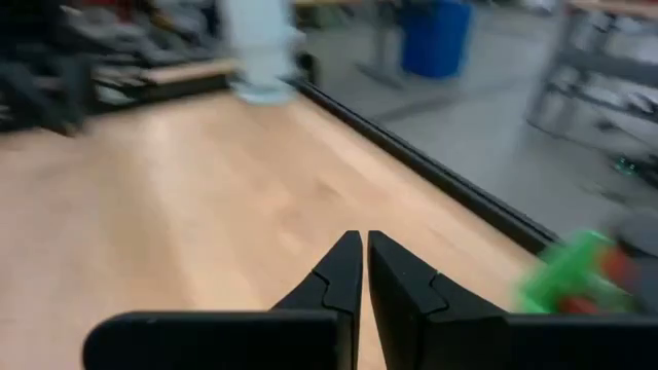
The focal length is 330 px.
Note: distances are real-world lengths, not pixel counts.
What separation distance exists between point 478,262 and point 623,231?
130 millimetres

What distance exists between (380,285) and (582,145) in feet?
8.789

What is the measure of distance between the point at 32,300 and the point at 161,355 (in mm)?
352

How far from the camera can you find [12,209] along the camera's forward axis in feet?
1.229

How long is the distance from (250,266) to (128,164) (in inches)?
10.18

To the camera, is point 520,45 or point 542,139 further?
point 520,45

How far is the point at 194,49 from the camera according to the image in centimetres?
194.1

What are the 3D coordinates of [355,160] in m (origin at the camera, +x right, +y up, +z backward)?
(0.034, 0.036, -0.464)

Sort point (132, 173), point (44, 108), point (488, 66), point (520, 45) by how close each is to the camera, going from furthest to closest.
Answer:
point (520, 45), point (488, 66), point (132, 173), point (44, 108)

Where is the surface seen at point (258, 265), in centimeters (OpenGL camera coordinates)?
(-6.9, -7.5, -31.8)

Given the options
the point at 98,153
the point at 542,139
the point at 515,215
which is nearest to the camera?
the point at 515,215

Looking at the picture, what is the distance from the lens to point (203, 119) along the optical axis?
555mm

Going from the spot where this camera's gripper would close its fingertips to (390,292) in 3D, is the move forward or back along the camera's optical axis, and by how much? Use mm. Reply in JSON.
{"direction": "back", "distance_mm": 32}

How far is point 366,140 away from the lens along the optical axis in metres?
0.511

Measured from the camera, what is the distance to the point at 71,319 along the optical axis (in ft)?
0.889

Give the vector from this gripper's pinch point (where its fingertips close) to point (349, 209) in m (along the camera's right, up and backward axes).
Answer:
(0.011, -0.007, -0.276)

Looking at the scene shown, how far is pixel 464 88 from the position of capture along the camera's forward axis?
2910 millimetres

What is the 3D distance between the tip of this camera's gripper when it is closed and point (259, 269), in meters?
0.228

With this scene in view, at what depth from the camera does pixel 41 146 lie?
48.1 centimetres

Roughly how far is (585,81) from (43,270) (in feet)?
10.279

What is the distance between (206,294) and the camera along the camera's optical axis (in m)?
0.293

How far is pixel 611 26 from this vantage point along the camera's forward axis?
7.415 feet

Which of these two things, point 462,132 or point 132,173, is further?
point 462,132

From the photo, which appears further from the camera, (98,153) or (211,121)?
(211,121)

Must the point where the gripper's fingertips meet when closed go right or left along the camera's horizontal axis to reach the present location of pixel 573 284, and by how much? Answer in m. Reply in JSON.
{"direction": "right", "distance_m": 0.175}

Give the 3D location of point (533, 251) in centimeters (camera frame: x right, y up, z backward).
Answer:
(20.3, -6.4, -33.2)

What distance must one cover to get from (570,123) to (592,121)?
0.651 feet
